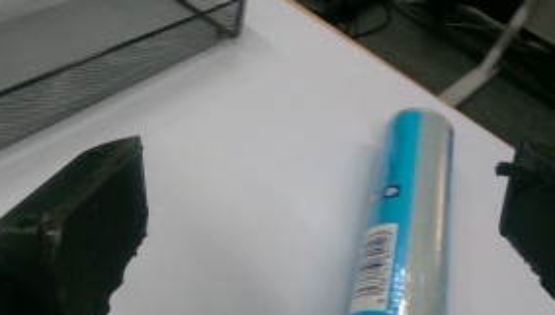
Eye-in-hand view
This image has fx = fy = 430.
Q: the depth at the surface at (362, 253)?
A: 0.281 m
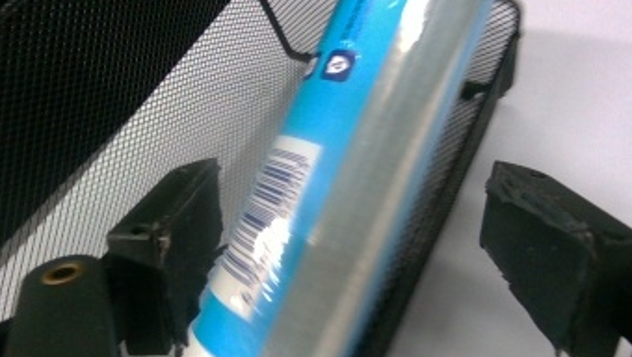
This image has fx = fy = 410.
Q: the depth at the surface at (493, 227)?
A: 0.098 m
